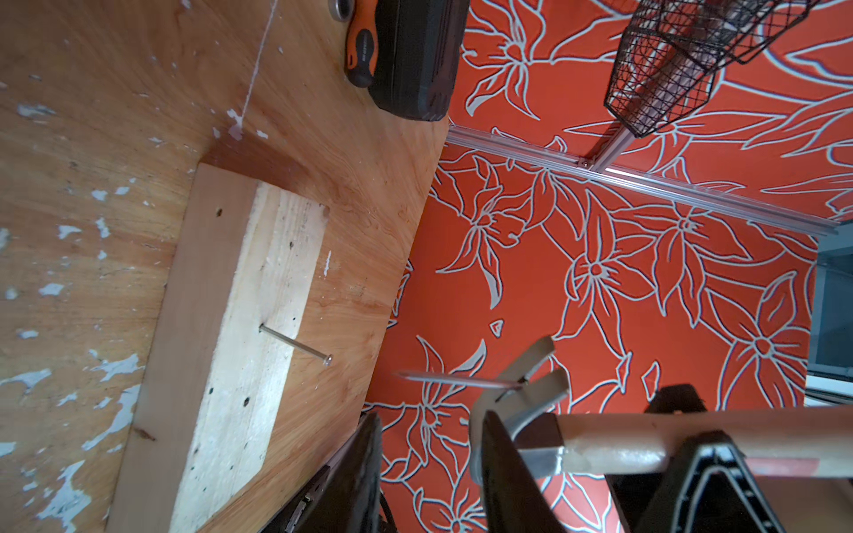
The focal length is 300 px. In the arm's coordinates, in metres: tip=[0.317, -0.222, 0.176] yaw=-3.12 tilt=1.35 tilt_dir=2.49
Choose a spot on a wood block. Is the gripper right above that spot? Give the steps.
Wood block: pixel (247, 252)
Spot straight below the gripper: (37, 288)
Gap right in the image ≈ 0.045 m
Gap up in the image ≈ -0.034 m, after correcting for the viewing angle (in raw pixels, the point is above the landing spot)
Image right, in the arm's axes = (cos(yaw), sin(yaw)) = (cos(-3.12), sin(-3.12)) = (-1.000, -0.022)
Image up, in the arm's axes = (-sin(yaw), cos(yaw)) = (0.022, -1.000)
Move = gap right × image right + gap up × image up = 0.045 × (-1.000, -0.022) + (-0.034) × (0.022, -1.000) = (-0.046, 0.033) m
Target = tip + move = (0.317, -0.222) + (-0.046, 0.033) = (0.271, -0.189) m
Distance to move = √((-0.046)² + 0.033²) = 0.057 m
Lined up (within 0.02 m)? 0.057 ≥ 0.02, so no
